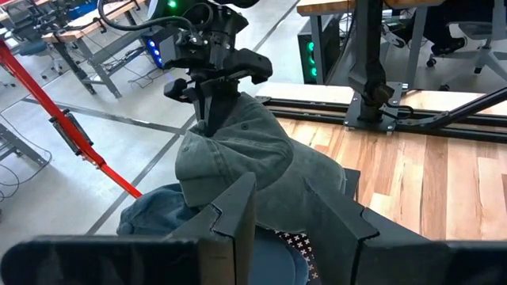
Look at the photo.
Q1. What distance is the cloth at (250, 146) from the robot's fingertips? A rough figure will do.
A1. 24 centimetres.

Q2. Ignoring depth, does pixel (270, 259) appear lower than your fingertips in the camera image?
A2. Yes.

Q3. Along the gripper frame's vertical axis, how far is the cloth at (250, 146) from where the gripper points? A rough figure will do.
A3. Down 7 centimetres.

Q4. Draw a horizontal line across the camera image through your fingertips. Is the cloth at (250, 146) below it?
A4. No.

